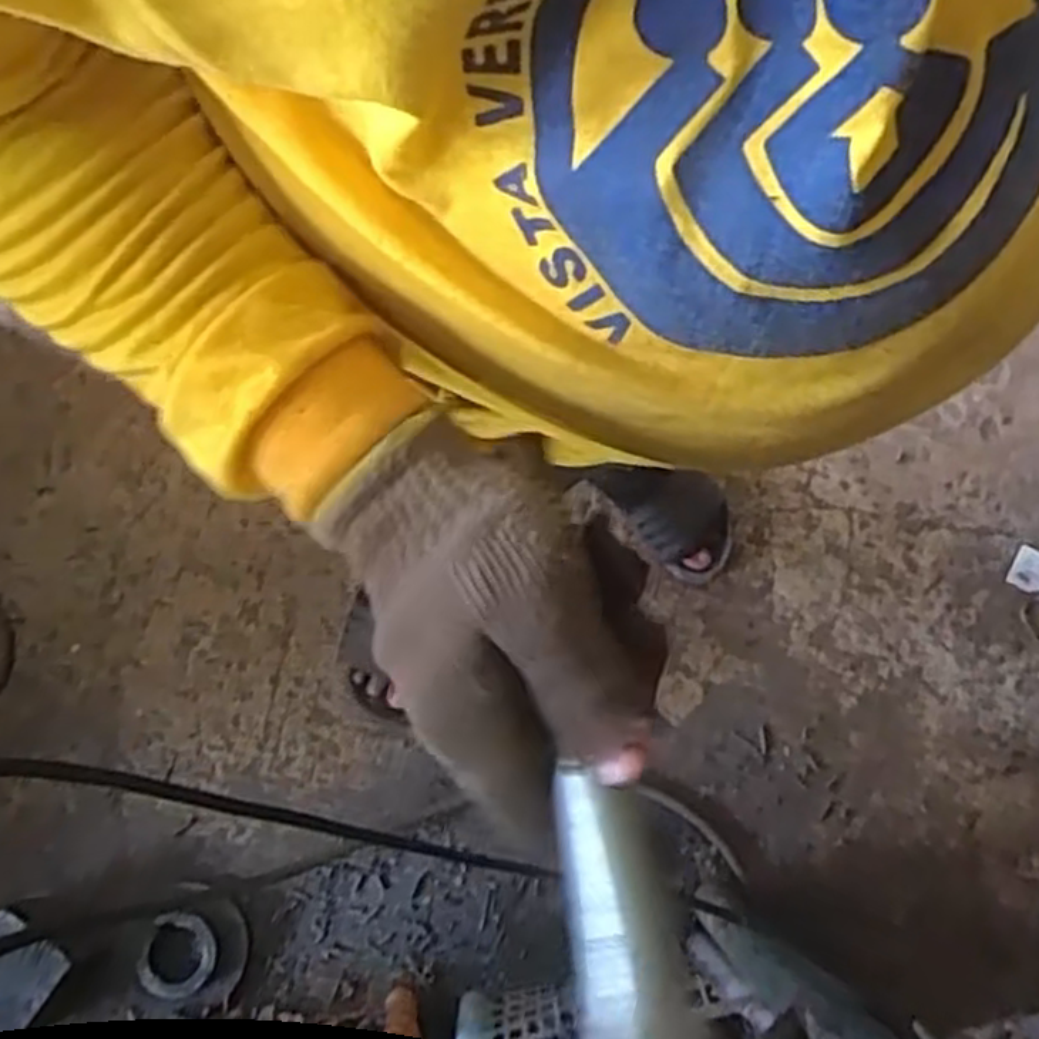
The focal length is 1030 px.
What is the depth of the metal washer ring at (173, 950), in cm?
108.1
